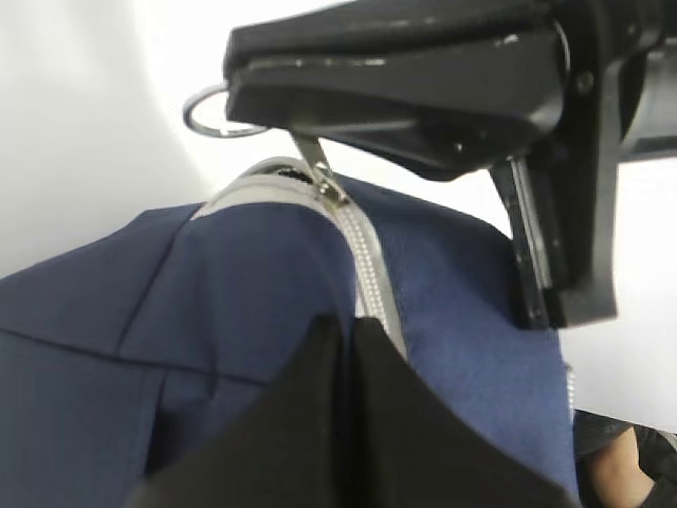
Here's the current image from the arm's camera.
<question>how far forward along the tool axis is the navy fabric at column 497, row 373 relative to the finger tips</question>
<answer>2.0 cm</answer>
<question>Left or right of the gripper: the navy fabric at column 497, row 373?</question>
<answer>Right</answer>
